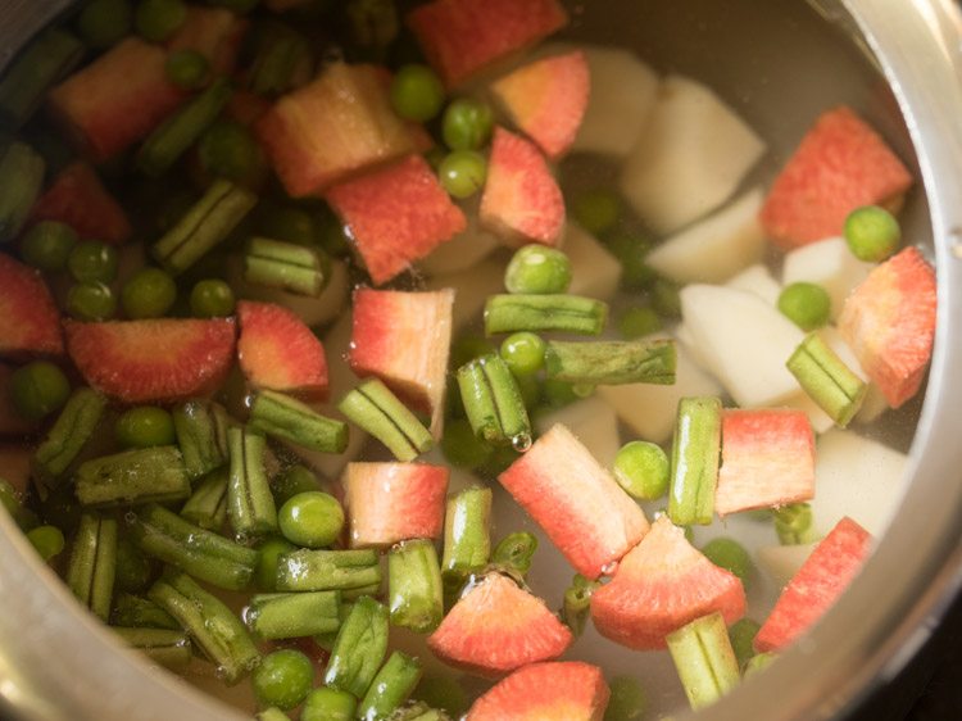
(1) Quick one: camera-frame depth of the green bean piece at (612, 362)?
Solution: From the viewpoint of this photo, the green bean piece at (612, 362) is 25.7 cm away.
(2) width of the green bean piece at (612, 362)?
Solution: To grasp the green bean piece at (612, 362), the gripper must open about 0.6 cm.
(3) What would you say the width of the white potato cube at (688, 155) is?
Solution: The span of the white potato cube at (688, 155) from edge to edge is 2.3 cm.
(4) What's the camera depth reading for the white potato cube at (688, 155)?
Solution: The camera's distance to the white potato cube at (688, 155) comes out to 27.9 cm.
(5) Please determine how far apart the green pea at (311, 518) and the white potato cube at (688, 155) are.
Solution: The segment joining the green pea at (311, 518) and the white potato cube at (688, 155) has a length of 8.5 cm.
